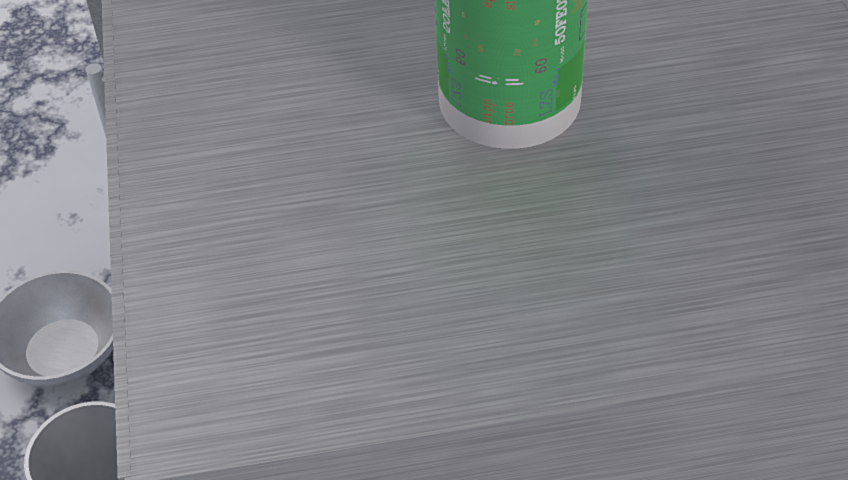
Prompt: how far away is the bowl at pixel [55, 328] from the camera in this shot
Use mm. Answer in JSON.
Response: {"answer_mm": 1202}

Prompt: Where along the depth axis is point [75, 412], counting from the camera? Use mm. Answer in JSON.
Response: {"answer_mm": 1028}

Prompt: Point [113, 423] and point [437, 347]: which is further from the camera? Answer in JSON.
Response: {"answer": "point [113, 423]"}

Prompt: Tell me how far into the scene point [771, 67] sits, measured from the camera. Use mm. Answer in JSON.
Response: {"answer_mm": 669}

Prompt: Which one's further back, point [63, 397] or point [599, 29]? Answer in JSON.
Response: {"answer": "point [63, 397]"}

